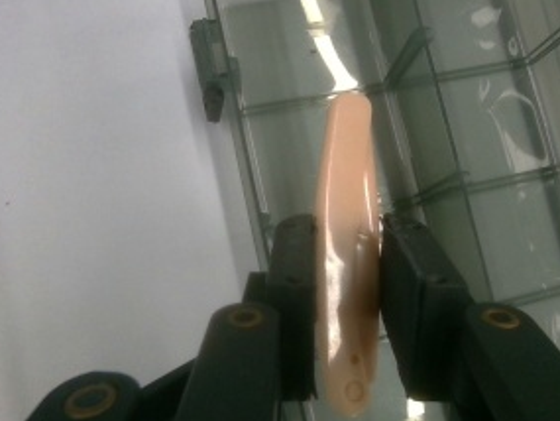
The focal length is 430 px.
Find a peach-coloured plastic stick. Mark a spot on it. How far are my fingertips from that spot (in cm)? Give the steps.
Where the fingertips would meet: at (341, 253), depth ≈ 11.2 cm
Peach-coloured plastic stick: at (346, 195), depth ≈ 9.0 cm
Forward = object depth - fingertip depth = 9.0 - 11.2 = -2.2 cm
Right of the fingertips ≈ -0.1 cm
Down from the fingertips ≈ -1.4 cm
Distance = sqrt(forward^2 + right^2 + down^2) = sqrt((-2.2)^2 + (-0.1)^2 + (-1.4)^2) = 2.6 cm
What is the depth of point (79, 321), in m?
0.154
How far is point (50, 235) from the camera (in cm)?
15.6
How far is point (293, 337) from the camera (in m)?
0.072
